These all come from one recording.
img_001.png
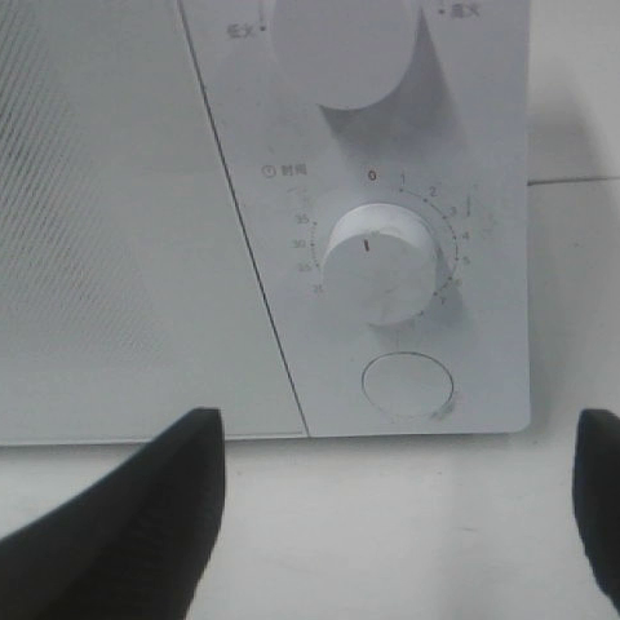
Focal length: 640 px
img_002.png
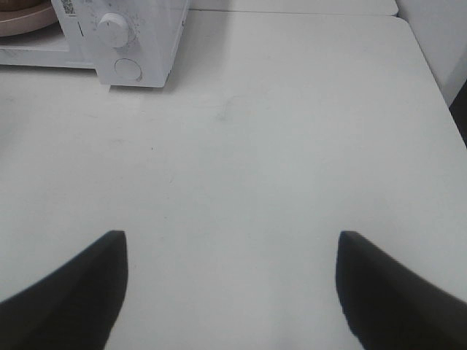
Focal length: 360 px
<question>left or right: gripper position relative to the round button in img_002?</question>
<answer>Right.</answer>
